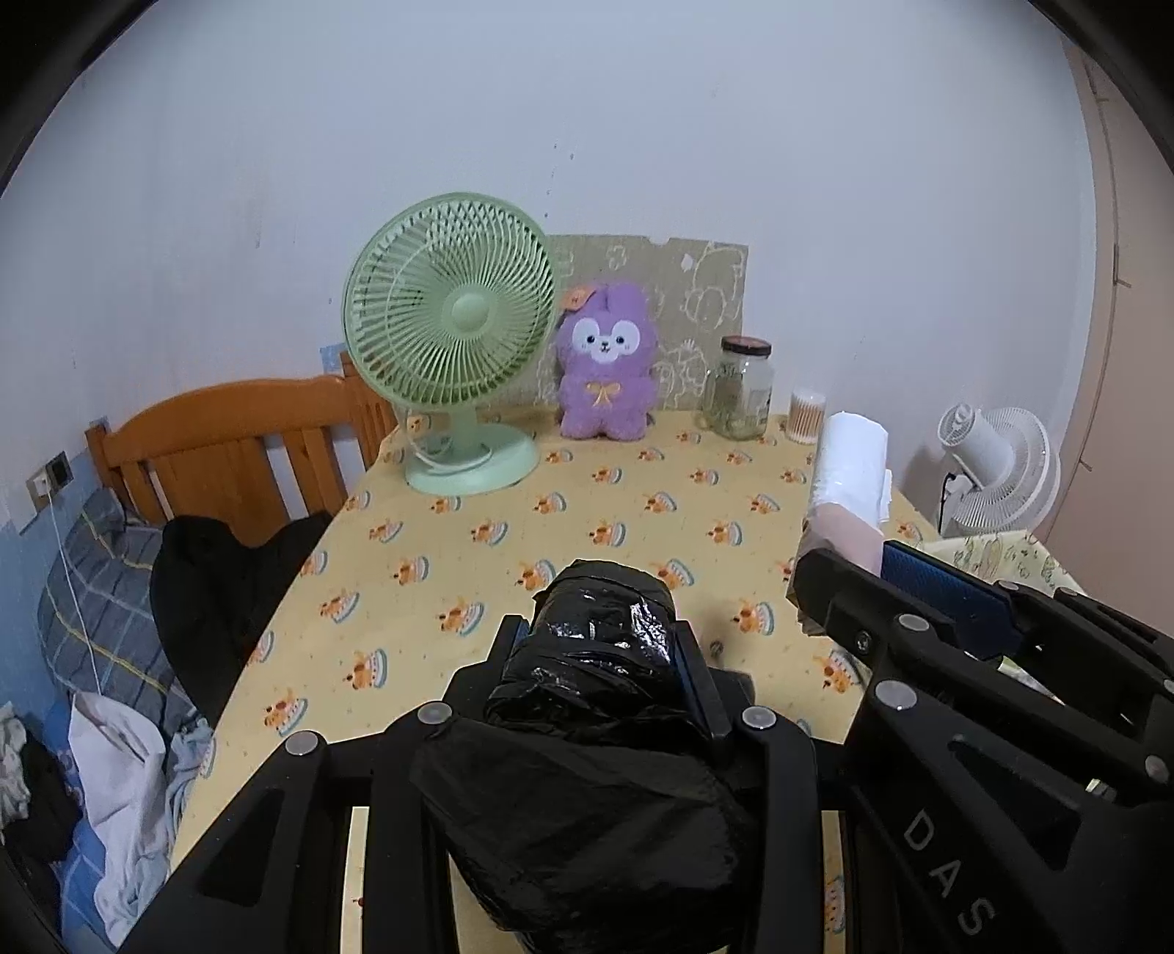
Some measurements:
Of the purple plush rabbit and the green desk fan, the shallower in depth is the green desk fan.
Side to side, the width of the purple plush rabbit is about 12.6 centimeters.
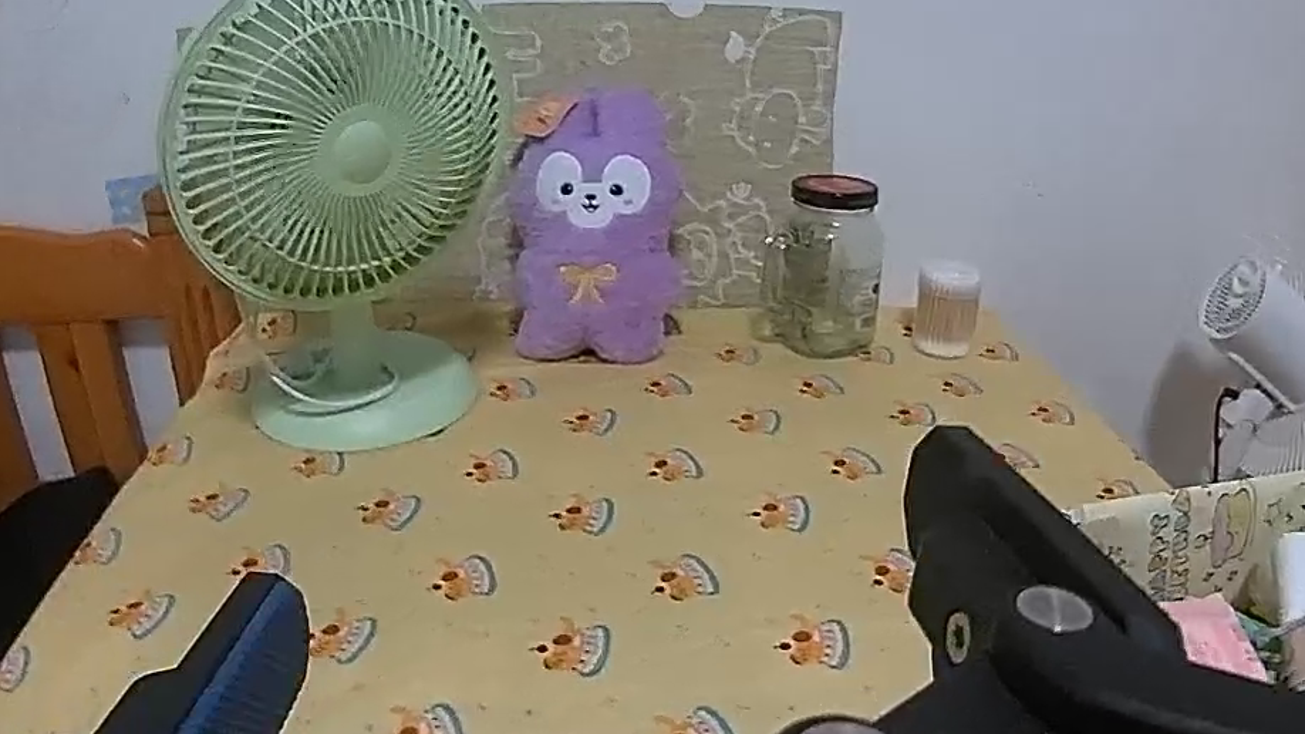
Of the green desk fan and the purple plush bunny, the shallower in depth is the green desk fan.
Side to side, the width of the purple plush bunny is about 12.2 centimeters.
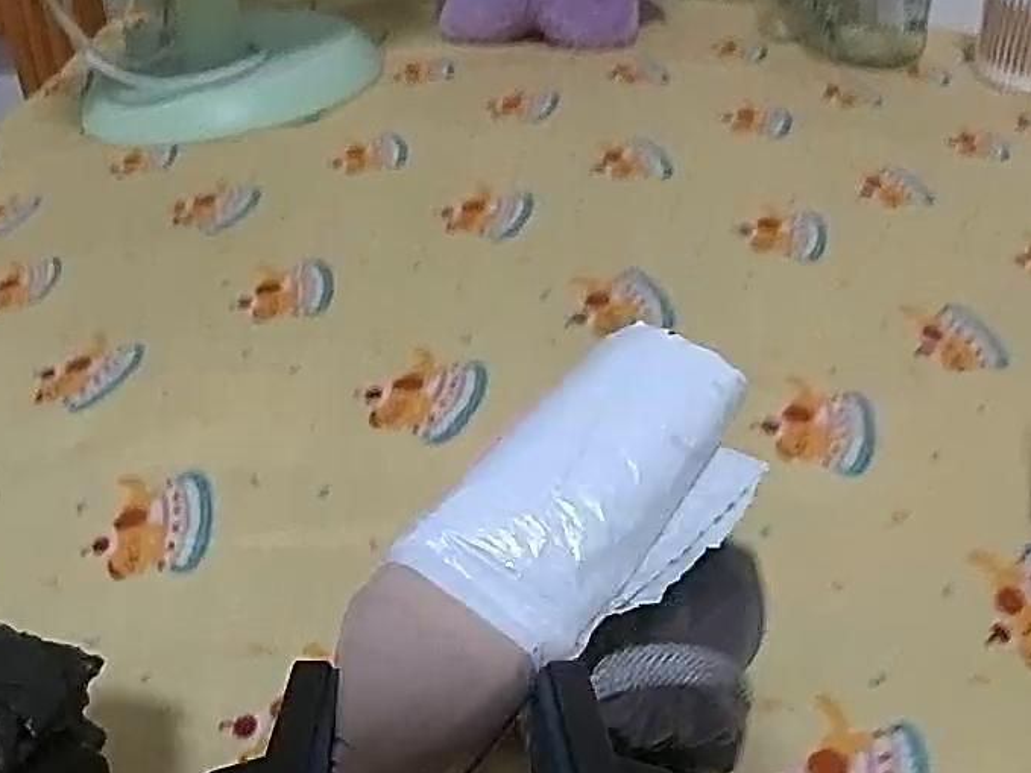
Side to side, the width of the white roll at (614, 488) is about 3.4 centimeters.
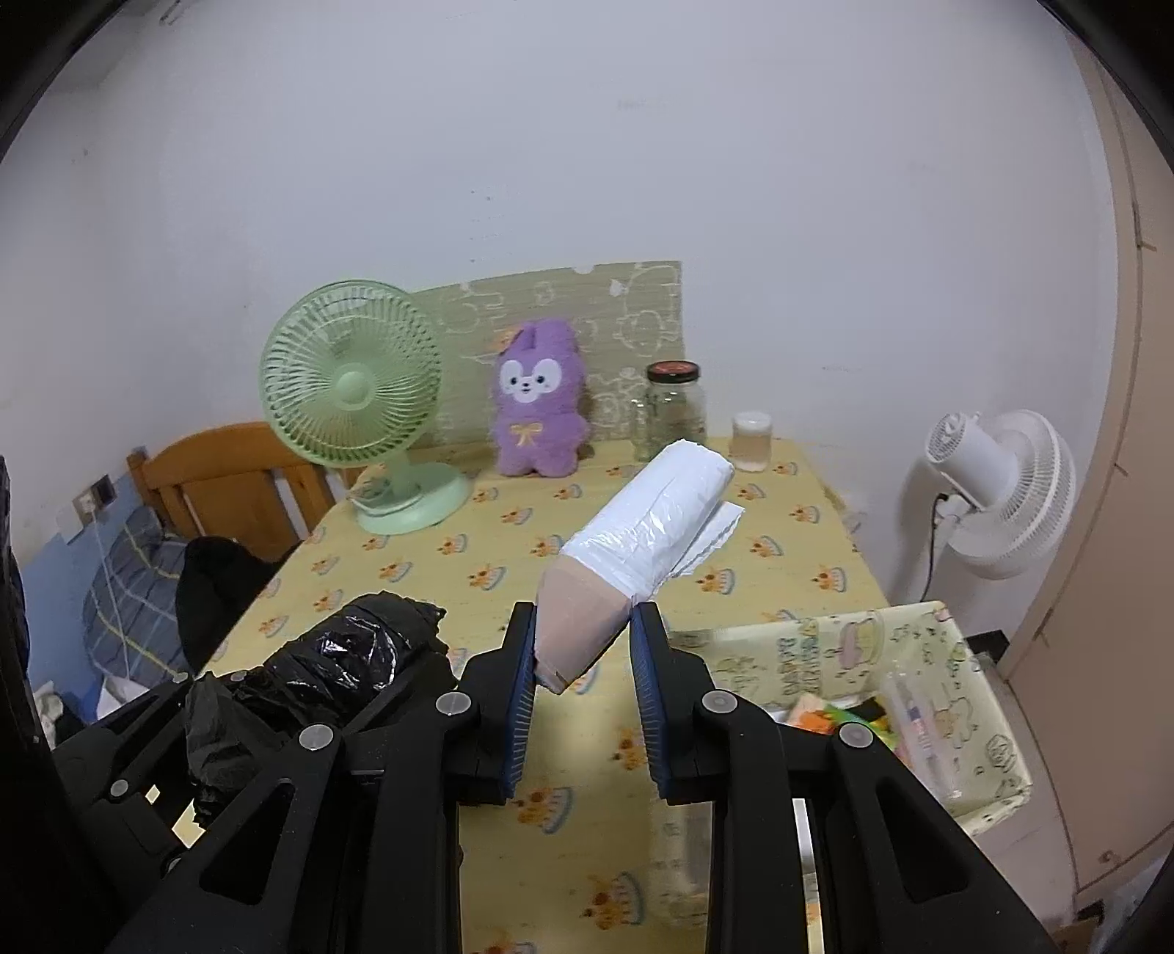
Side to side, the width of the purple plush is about 11.8 centimeters.
